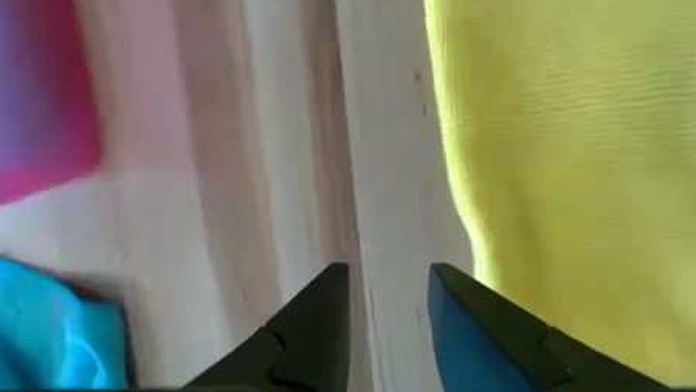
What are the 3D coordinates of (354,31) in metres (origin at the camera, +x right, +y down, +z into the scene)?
(0.002, -0.061, 0.186)

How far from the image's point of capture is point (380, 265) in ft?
0.651

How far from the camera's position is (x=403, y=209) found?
0.620ft

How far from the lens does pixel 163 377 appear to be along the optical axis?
285 mm

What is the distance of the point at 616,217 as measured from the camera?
15.3 centimetres

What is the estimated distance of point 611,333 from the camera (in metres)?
0.159

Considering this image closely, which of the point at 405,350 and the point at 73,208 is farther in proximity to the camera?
the point at 73,208

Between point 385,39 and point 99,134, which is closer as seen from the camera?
point 385,39

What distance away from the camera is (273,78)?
20.8 centimetres

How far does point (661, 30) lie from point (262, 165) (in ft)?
0.498

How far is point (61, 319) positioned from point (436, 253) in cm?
25.4

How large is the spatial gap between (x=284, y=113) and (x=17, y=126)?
0.437 feet

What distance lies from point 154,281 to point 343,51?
0.167m

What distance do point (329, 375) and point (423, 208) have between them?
0.398 ft

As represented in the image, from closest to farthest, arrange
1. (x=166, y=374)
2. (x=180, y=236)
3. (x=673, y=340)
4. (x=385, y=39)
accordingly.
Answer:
1. (x=673, y=340)
2. (x=385, y=39)
3. (x=180, y=236)
4. (x=166, y=374)

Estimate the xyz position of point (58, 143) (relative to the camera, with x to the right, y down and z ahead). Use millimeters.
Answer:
(-146, -27, 252)

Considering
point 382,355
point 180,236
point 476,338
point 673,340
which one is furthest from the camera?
point 180,236

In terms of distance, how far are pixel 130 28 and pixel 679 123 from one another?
23.3cm

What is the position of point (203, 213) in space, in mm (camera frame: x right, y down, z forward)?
(-70, 8, 243)

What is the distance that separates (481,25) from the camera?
0.163 meters

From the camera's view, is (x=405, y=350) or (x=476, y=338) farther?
(x=405, y=350)

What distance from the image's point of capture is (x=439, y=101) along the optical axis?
0.174 metres

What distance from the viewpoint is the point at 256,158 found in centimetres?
22.1
